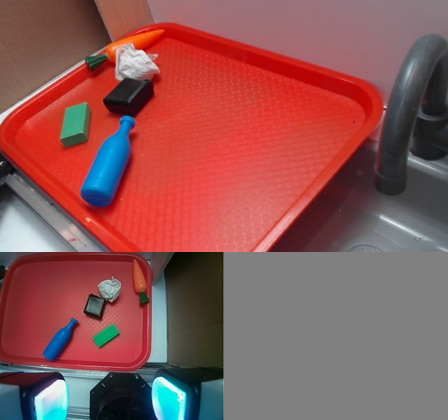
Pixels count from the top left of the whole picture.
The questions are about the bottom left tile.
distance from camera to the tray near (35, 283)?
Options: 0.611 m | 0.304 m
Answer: 0.304 m
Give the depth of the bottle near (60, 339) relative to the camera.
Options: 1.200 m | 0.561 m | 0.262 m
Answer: 0.262 m
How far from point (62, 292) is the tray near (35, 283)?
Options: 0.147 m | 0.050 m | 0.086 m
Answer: 0.086 m
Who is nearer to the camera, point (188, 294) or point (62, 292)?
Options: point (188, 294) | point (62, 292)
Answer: point (188, 294)
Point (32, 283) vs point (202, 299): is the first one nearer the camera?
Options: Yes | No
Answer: No
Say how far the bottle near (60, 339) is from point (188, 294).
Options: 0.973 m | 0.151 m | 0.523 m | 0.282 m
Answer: 0.282 m
